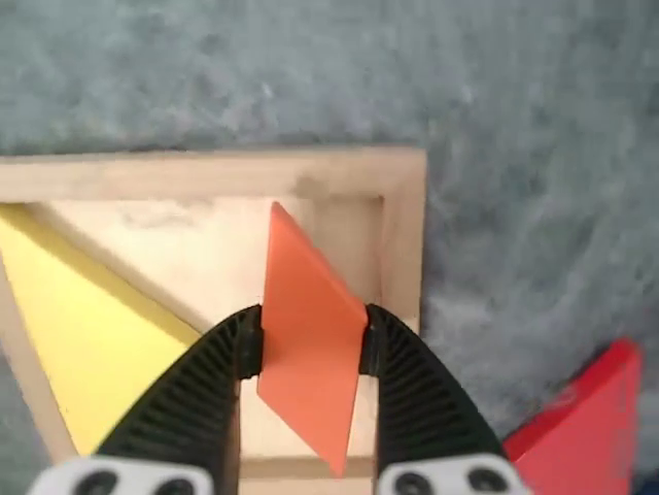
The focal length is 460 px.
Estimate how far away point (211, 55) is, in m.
0.111
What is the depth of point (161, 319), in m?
0.133
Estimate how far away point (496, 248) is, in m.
0.130
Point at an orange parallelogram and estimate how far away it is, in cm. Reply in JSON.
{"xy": [305, 278], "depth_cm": 11.2}
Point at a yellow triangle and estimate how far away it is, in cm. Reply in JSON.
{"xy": [93, 330], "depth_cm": 13.2}
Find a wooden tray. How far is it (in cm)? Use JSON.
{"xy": [405, 268], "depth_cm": 12.5}
